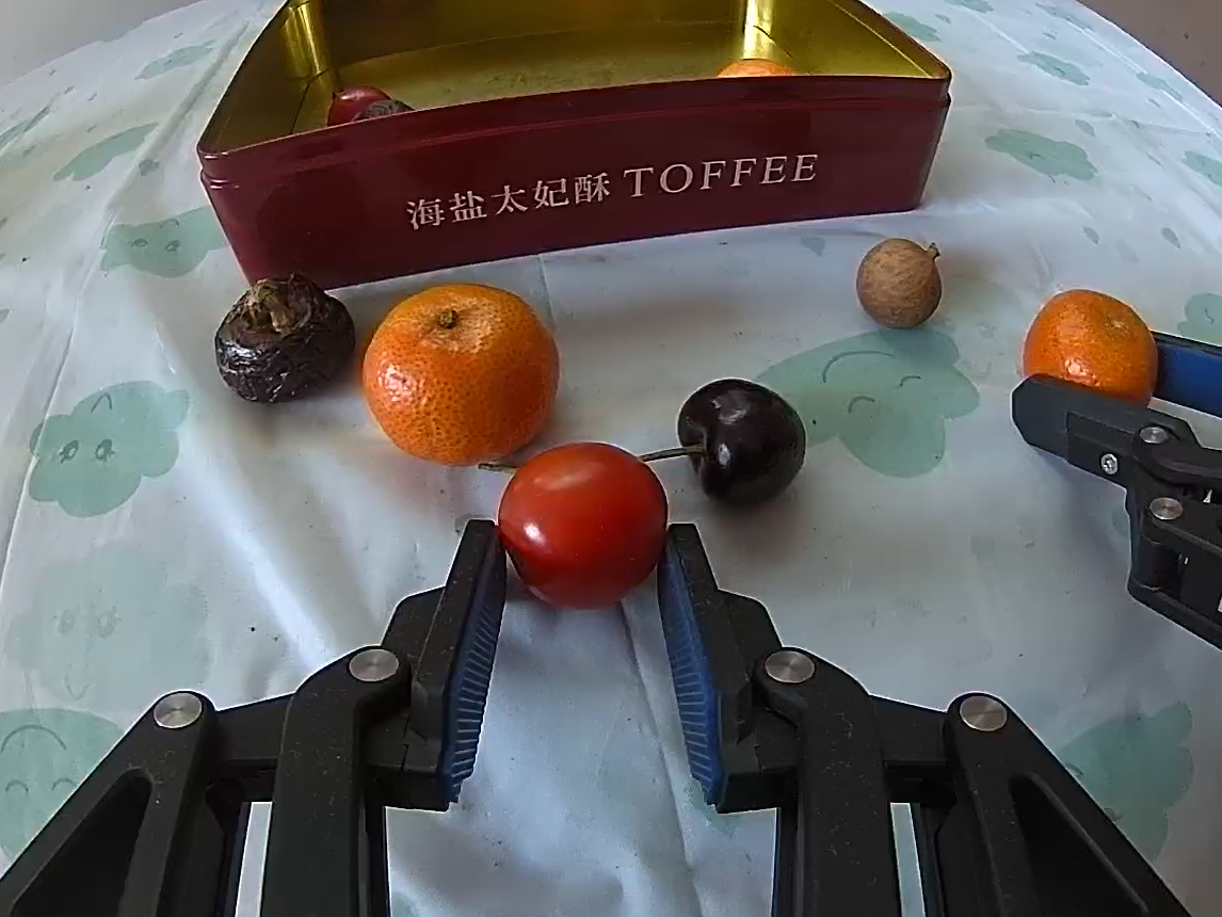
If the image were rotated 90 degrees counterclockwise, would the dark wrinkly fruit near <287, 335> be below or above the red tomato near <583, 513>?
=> Below.
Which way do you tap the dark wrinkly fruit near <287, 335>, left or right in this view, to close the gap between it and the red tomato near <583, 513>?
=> Right.
